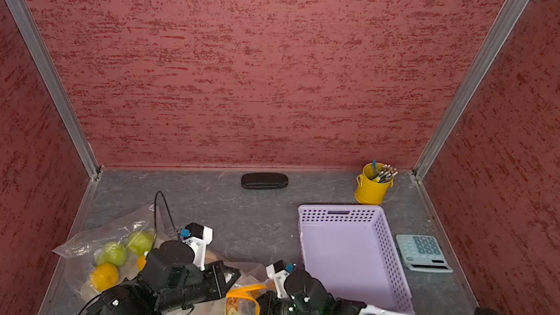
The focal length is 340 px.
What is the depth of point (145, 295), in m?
0.531
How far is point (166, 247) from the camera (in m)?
0.534
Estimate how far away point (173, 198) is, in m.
1.161
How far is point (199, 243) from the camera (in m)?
0.648
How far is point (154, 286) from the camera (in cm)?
51.5
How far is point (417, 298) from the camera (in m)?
0.935
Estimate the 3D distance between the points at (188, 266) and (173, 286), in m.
0.040
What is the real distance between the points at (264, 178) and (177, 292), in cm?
68.1
